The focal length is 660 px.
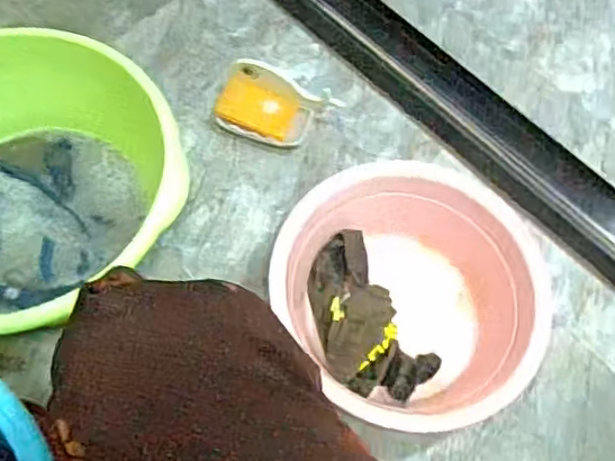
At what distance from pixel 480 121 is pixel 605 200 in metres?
0.194

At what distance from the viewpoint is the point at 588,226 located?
2.915ft

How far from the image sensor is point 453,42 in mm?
1031

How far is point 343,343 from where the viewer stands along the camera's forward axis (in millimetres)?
756

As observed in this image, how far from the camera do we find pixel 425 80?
0.970 m

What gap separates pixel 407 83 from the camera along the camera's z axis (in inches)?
38.38

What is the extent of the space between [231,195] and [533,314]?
410mm

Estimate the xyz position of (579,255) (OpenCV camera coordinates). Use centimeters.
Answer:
(36.4, 3.4, 89.4)

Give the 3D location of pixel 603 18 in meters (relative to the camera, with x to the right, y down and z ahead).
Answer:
(0.475, -0.341, 1.076)

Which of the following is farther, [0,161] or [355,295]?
[0,161]

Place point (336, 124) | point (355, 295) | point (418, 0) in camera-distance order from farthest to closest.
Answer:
point (418, 0)
point (336, 124)
point (355, 295)

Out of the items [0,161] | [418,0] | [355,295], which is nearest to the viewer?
[355,295]

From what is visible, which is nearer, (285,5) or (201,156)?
(201,156)

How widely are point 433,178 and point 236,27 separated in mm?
421

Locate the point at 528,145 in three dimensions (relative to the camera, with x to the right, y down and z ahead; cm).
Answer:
(30.1, -11.5, 90.7)

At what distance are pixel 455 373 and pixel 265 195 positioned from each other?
33.7cm

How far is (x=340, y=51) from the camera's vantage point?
1000 mm

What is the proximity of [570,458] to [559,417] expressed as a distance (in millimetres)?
47

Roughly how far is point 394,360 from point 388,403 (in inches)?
2.05

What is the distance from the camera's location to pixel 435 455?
762 millimetres

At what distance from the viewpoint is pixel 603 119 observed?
0.995 meters

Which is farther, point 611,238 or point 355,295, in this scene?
point 611,238

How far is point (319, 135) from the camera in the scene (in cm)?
92.9
